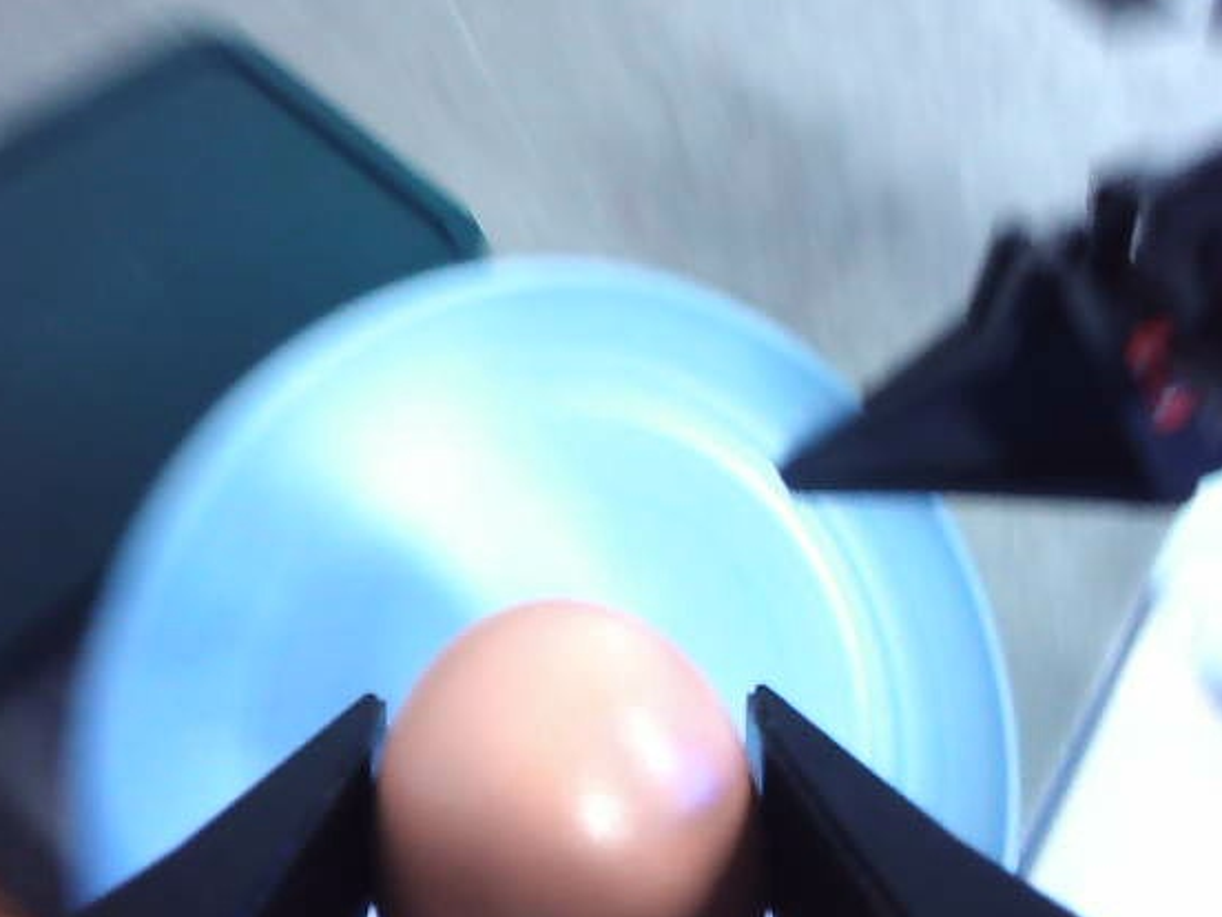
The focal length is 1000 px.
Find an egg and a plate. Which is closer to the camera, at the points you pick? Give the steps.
Egg: pixel (570, 847), depth ≈ 9.3 cm
Plate: pixel (561, 371), depth ≈ 29.0 cm
Depths: 9.3 < 29.0
Closer: egg
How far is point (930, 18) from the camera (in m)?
0.536
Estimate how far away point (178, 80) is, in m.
0.391
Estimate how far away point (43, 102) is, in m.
0.374
